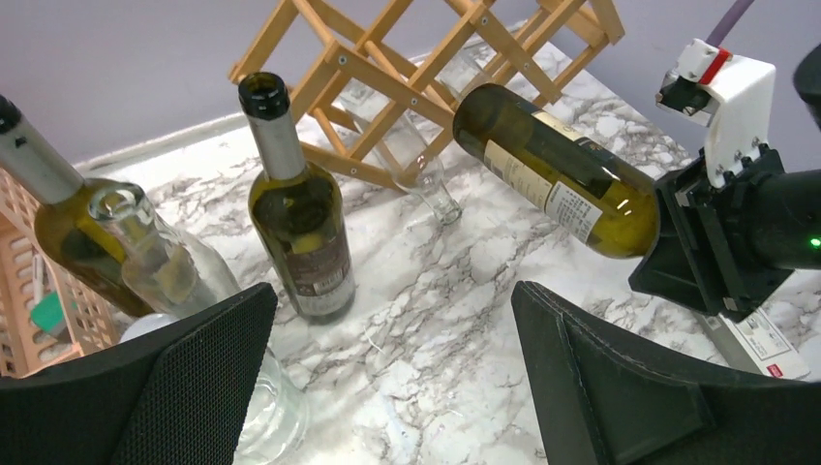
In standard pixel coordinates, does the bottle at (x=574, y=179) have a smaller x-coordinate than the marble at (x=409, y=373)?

no

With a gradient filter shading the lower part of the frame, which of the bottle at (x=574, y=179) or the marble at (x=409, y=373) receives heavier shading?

the marble

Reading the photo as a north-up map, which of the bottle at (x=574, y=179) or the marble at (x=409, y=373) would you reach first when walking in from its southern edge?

the marble

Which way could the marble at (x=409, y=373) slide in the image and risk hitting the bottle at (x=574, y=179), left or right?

right

